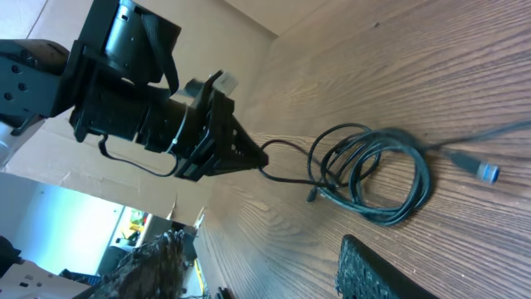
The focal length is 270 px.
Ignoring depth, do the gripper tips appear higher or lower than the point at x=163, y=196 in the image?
lower

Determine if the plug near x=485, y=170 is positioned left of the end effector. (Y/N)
N

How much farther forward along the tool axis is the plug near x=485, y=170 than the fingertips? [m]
0.137

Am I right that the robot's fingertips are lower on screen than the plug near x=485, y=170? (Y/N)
Y

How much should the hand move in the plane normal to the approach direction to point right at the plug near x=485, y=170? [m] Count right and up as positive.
[0.197, -0.046]

